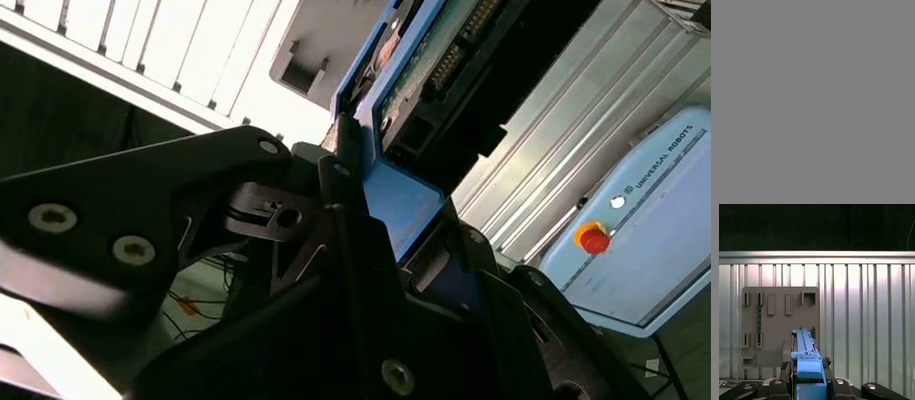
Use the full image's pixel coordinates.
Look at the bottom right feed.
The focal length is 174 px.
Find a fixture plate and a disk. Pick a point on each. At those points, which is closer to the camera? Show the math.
Fixture plate: pixel (780, 320), depth ≈ 46.3 cm
Disk: pixel (804, 349), depth ≈ 17.4 cm
Compare the depths: 17.4 < 46.3
Answer: disk
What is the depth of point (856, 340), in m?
0.474
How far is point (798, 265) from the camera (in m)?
0.476
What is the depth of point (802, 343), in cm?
19.3
